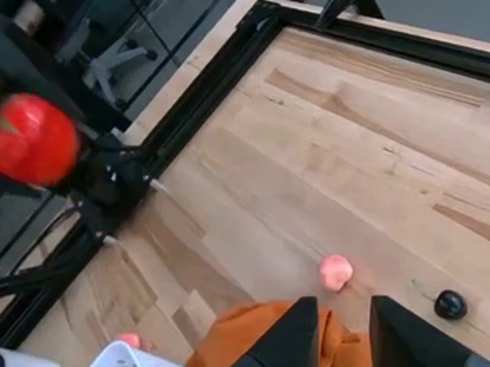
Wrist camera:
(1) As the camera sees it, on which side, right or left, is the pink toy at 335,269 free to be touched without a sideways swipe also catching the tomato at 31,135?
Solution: Right.
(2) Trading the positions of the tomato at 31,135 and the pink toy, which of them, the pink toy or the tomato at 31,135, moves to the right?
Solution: The tomato.
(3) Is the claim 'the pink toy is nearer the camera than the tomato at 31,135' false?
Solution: Yes.
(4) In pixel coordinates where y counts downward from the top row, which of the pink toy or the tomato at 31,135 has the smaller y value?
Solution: The tomato.
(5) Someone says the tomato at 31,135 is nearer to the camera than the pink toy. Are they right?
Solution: Yes.
